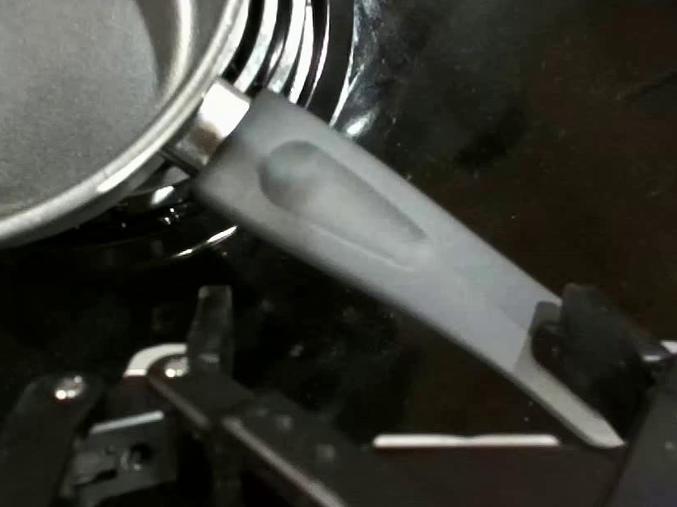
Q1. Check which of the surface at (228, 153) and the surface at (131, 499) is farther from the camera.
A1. The surface at (131, 499).

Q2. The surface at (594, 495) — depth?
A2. Roughly 8 cm.

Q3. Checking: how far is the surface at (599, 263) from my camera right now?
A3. Roughly 30 cm.

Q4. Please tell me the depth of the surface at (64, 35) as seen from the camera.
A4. Roughly 22 cm.

